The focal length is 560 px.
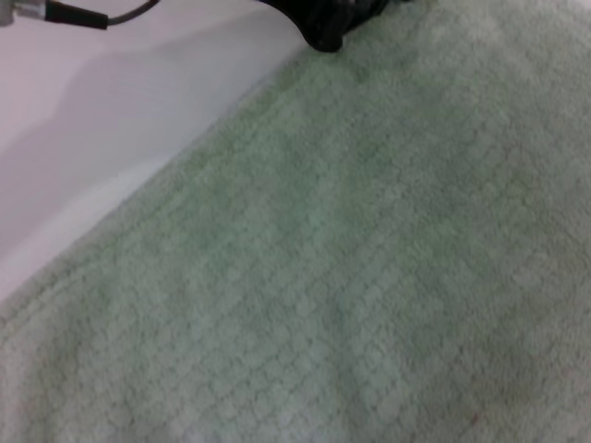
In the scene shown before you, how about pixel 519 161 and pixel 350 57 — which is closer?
pixel 519 161

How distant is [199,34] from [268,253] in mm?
140

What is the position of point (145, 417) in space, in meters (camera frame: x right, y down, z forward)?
(-0.063, 0.079, 0.229)

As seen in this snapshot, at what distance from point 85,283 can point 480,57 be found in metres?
0.205

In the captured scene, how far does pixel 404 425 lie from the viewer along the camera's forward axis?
203 millimetres

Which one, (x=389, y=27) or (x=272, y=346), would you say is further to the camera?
(x=389, y=27)

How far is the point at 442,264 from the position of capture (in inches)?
8.74

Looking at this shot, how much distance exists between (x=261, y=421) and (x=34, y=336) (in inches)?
4.40

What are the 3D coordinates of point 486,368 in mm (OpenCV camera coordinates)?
(67, 53, 204)

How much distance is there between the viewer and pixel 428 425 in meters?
0.201

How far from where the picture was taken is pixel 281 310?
0.231m

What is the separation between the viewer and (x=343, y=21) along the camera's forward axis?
0.248m

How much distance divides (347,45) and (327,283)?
0.386 feet

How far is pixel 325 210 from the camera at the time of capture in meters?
0.242

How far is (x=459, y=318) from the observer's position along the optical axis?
213mm

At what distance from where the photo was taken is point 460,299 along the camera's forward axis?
0.216 meters

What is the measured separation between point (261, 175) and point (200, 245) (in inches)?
1.64

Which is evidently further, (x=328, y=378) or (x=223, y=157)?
(x=223, y=157)

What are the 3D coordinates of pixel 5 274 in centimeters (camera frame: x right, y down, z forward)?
(-14.9, 2.6, 28.3)

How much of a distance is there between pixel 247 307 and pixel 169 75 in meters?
0.142

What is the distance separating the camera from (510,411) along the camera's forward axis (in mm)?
198
